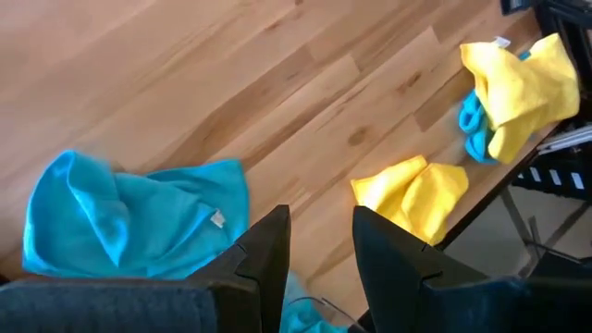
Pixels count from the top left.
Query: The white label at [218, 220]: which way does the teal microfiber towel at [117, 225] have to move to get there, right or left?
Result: Right.
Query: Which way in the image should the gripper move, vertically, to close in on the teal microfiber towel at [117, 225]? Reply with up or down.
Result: Down.
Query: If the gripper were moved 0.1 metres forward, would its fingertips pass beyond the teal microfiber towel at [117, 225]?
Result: No.
